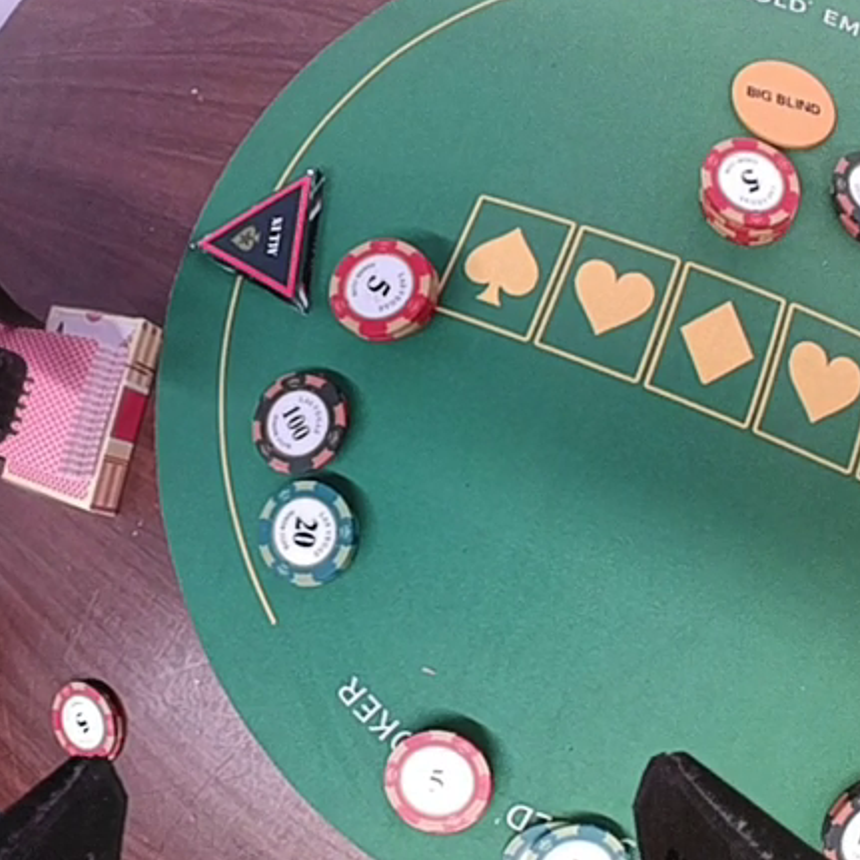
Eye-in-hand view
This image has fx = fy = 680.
For alignment with the orange button near [783, 104], the direction of travel is right.
Moving straight along its axis, the tool tip reaches the level of the orange button near [783, 104] after 21.2 centimetres.
The planar move that aligns the end effector with the red-edged triangle marker near [264, 244] is 4.9 centimetres left and 5.2 centimetres up.
Measured from the camera, the red-edged triangle marker near [264, 244] is 28.8 centimetres away.
Measured in the wrist cam image, the orange button near [783, 104]'s vertical distance from the end effector's aim line is 13.0 centimetres up.
